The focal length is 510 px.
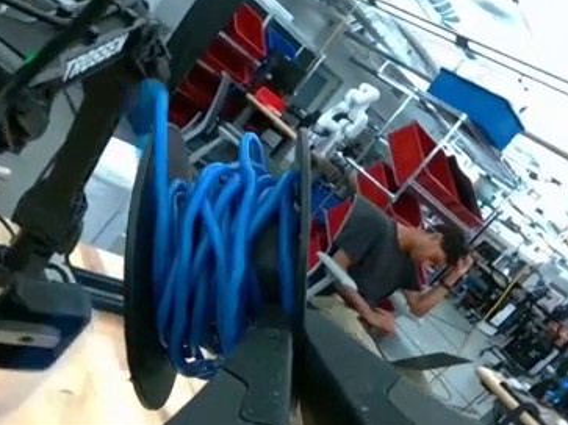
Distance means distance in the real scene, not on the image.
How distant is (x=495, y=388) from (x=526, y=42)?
320.1 cm

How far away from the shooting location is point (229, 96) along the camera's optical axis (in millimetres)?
4178

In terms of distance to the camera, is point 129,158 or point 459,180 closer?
point 129,158

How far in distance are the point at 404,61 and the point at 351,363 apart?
17.207 feet

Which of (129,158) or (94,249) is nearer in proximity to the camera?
(94,249)

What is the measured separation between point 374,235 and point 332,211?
104.2 centimetres

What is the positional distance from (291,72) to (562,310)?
125.84 inches

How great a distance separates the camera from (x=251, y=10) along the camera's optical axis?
487.8 cm

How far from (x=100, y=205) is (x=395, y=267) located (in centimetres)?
144.0

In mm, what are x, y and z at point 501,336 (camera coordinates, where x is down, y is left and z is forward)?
(1127, -1945, 4638)

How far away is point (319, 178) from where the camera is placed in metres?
3.81

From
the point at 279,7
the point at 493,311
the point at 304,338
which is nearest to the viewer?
the point at 304,338

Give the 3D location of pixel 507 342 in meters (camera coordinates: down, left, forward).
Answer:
(1.178, -1.992, 4.616)

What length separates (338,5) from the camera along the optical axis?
17.438 ft

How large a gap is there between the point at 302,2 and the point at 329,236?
9.790 feet

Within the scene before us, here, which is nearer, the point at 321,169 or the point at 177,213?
the point at 177,213

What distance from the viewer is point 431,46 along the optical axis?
16.027 ft

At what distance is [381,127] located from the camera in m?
3.69

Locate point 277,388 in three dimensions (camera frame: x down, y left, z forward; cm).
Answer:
(2.4, 0.1, 6.8)

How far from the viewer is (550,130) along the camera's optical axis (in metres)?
4.45

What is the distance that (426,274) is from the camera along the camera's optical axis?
2663mm

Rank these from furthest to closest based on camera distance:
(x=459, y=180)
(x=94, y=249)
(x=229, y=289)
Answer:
(x=459, y=180) > (x=94, y=249) > (x=229, y=289)

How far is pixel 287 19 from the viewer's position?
524.7cm
